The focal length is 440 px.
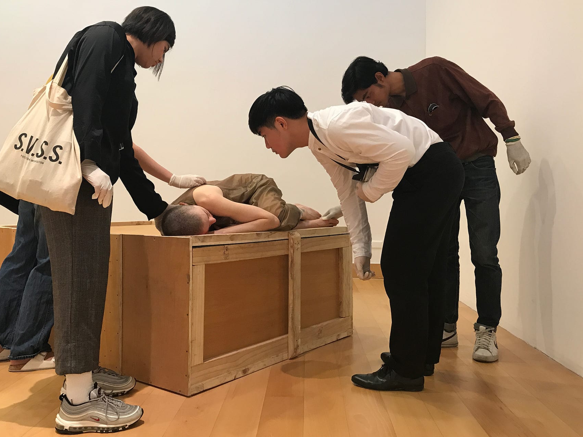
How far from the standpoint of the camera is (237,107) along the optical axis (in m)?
3.92

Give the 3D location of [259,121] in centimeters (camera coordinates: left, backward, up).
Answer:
(11, -152, 33)

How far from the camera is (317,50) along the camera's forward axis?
390 centimetres

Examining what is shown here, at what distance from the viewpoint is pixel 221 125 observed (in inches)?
154

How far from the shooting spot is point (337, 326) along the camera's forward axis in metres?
2.11

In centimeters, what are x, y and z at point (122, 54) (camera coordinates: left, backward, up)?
(48, -124, 47)

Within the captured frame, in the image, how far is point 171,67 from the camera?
12.9 ft

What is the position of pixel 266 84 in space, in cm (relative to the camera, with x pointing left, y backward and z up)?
(23, -393, 119)

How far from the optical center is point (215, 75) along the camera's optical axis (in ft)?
12.9

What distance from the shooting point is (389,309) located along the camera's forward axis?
282cm

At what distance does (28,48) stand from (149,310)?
354 centimetres

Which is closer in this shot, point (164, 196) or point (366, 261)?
point (366, 261)

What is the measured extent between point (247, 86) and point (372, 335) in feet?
8.50

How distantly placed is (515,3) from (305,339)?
6.14 ft

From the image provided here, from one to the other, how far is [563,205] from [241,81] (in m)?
2.89

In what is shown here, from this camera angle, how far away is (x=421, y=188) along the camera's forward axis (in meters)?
1.39

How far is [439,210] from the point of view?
54.5 inches

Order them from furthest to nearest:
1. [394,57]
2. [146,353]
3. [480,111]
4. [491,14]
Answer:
1. [394,57]
2. [491,14]
3. [480,111]
4. [146,353]

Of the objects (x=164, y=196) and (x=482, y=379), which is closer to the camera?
(x=482, y=379)

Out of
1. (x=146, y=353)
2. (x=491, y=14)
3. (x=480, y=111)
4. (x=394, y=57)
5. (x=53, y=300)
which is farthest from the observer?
(x=394, y=57)

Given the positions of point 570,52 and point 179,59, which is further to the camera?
point 179,59

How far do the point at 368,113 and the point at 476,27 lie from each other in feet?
5.98

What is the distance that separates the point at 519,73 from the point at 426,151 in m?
1.07
